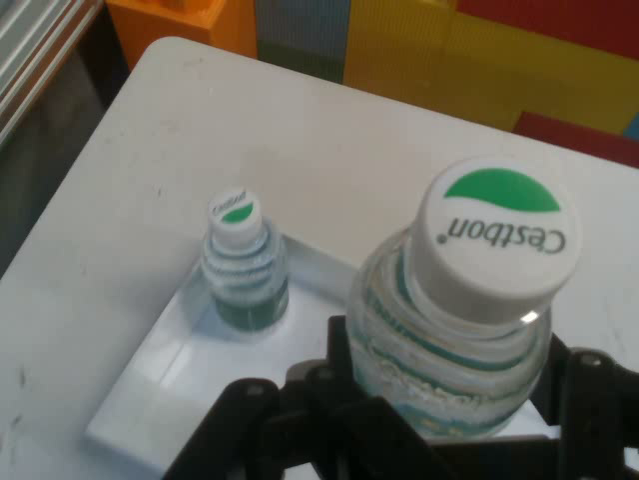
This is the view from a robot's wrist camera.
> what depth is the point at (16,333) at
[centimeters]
51.6 cm.
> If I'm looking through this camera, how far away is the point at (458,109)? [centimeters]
100.0 cm.
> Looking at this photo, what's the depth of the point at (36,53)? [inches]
28.6 in.
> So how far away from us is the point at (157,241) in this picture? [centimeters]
56.3 cm.
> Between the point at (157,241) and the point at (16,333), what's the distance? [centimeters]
13.9 cm.
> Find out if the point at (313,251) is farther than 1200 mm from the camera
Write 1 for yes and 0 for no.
0
